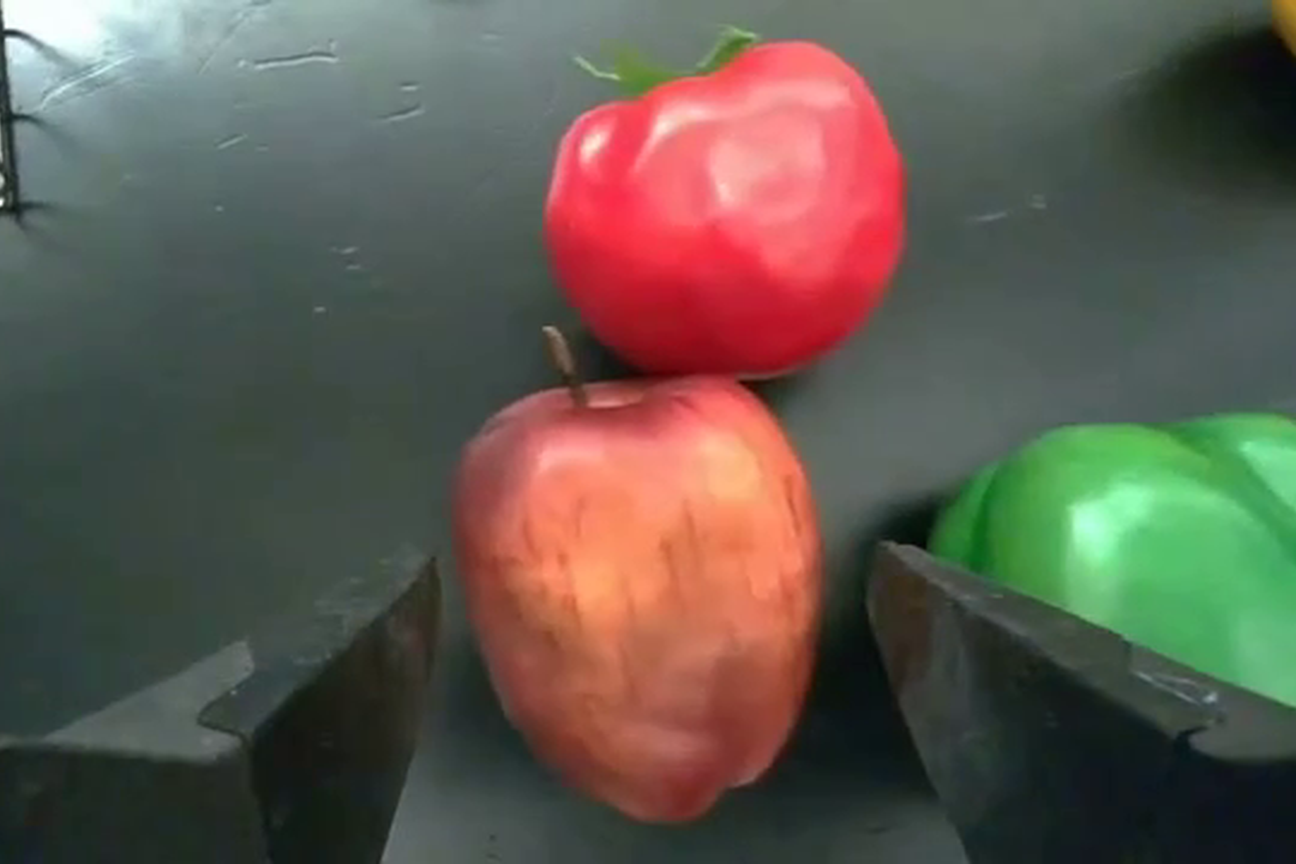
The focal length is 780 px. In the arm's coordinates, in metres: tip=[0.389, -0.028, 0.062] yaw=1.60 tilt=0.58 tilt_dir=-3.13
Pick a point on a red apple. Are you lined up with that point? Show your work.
Red apple: at (637, 531)
Spot straight below the gripper: (656, 576)
Error right in the image ≈ -0.003 m
Error up in the image ≈ 0.006 m
Image right, in the arm's axes = (cos(yaw), sin(yaw)) = (cos(1.60), sin(1.60)) = (-0.029, 1.000)
Image up, in the arm's axes = (-sin(yaw), cos(yaw)) = (-1.000, -0.029)
Move = error right × image right + error up × image up = -0.003 × (-0.029, 1.000) + 0.006 × (-1.000, -0.029) = (-0.006, -0.003) m
New position = tip + move = (0.389, -0.028) + (-0.006, -0.003) = (0.383, -0.031) m
Length of the move = √((-0.006)² + (-0.003)²) = 0.007 m
Lined up (within 0.02 m)? 0.007 < 0.02, so yes
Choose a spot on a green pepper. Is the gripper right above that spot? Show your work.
Green pepper: at (1160, 526)
Spot straight below the gripper: (656, 576)
Error right in the image ≈ 0.076 m
Error up in the image ≈ 0.007 m
Image right, in the arm's axes = (cos(yaw), sin(yaw)) = (cos(1.60), sin(1.60)) = (-0.029, 1.000)
Image up, in the arm's axes = (-sin(yaw), cos(yaw)) = (-1.000, -0.029)
Move = error right × image right + error up × image up = 0.076 × (-0.029, 1.000) + 0.007 × (-1.000, -0.029) = (-0.009, 0.076) m
New position = tip + move = (0.389, -0.028) + (-0.009, 0.076) = (0.380, 0.048) m
Length of the move = √((-0.009)² + 0.076²) = 0.077 m
Lined up (within 0.02 m)? 0.077 ≥ 0.02, so no
